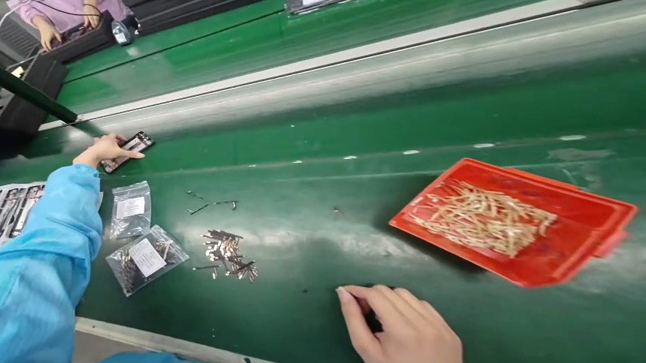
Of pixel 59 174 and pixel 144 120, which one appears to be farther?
pixel 144 120

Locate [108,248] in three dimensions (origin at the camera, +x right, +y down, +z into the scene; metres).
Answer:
(-0.396, 0.198, 0.364)

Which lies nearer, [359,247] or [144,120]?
[359,247]

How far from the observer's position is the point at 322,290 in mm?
389

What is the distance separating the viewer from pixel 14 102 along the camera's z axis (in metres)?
0.383

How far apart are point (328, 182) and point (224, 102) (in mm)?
334

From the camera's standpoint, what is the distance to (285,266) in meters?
0.393

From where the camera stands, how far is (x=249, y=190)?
0.431 metres

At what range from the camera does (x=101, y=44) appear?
24.45 inches

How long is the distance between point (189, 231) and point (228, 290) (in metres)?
0.134

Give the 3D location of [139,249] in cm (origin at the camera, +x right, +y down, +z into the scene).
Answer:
(-30.3, 17.7, 35.3)

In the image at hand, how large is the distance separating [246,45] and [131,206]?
649 mm

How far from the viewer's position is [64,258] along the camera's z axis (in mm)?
189

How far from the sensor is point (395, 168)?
470 millimetres

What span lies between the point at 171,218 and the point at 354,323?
0.313m

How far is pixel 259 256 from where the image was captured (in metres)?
0.393

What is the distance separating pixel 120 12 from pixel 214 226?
1280 mm

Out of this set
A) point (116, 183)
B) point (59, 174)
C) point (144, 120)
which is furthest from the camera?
point (144, 120)

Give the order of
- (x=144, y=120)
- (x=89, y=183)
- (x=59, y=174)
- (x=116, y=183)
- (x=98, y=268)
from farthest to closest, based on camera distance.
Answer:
1. (x=144, y=120)
2. (x=116, y=183)
3. (x=98, y=268)
4. (x=89, y=183)
5. (x=59, y=174)

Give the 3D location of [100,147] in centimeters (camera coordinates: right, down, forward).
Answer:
(-44.2, -9.3, 36.5)

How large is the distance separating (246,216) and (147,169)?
10.87 inches

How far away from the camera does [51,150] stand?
58.9cm

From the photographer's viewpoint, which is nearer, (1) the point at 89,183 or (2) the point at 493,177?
(1) the point at 89,183
